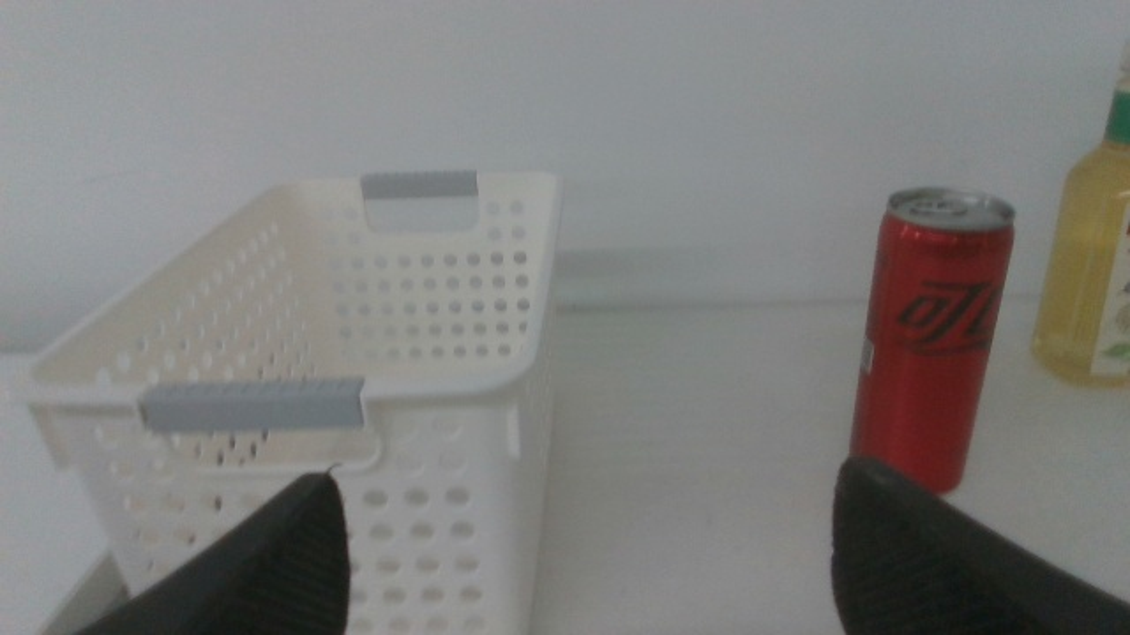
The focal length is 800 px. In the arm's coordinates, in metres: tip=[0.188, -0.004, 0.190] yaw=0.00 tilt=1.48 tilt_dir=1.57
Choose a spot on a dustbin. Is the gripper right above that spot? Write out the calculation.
Dustbin: at (354, 381)
Going straight down, the gripper lands: below the picture
Gap right in the picture ≈ -0.071 m
Gap up in the picture ≈ 0.124 m
Picture right, in the arm's axes = (cos(yaw), sin(yaw)) = (cos(0.00), sin(0.00)) = (1.000, 0.000)
Picture up, in the arm's axes = (-sin(yaw), cos(yaw)) = (0.000, 1.000)
Move = gap right × picture right + gap up × picture up = -0.071 × (1.000, 0.000) + 0.124 × (0.000, 1.000) = (-0.071, 0.124) m
New position = tip + move = (0.188, -0.004) + (-0.071, 0.124) = (0.117, 0.120) m
Length of the move = √((-0.071)² + 0.124²) = 0.143 m
Lined up (within 0.02 m)? 0.143 ≥ 0.02, so no
